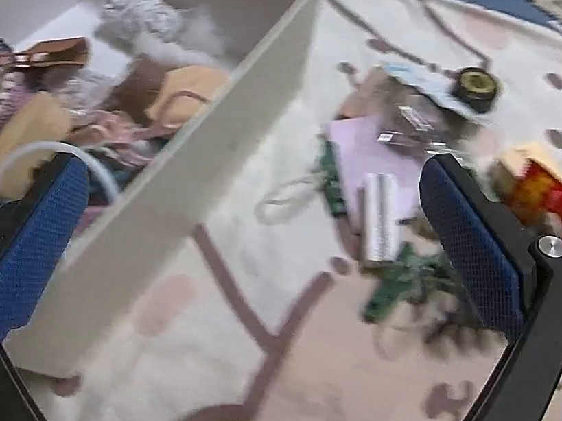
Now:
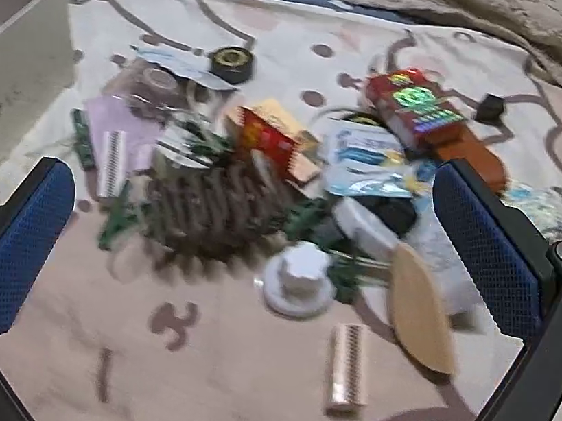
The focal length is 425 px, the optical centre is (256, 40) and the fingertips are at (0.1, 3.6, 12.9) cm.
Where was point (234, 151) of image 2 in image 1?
[507, 203]
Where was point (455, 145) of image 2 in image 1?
out of view
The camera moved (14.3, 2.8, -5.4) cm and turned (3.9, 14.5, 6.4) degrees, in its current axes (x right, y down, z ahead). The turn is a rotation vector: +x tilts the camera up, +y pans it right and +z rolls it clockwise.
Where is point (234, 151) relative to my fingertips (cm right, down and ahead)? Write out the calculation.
In image 1: (507, 203)
Lens distortion: too large to triangulate
Depth by eye ≈ 33.1 cm
Right of the camera ≈ -1.8 cm
Down from the camera ≈ 8.9 cm
From the fingertips = (right, down, depth) - fingertips = (-1.8, 8.9, 33.1) - (0.1, 3.6, 12.9) = (-1.9, 5.3, 20.2) cm
Would closing now pinch that exact spot? no
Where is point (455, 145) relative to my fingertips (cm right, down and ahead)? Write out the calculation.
In image 1: out of view, so can't triangulate
Depth by eye ≈ 32.1 cm
Right of the camera ≈ 16.7 cm
Down from the camera ≈ 8.8 cm
From the fingertips = (right, down, depth) - fingertips = (16.7, 8.8, 32.1) - (0.1, 3.6, 12.9) = (16.6, 5.2, 19.2) cm
Would closing now pinch that exact spot? no
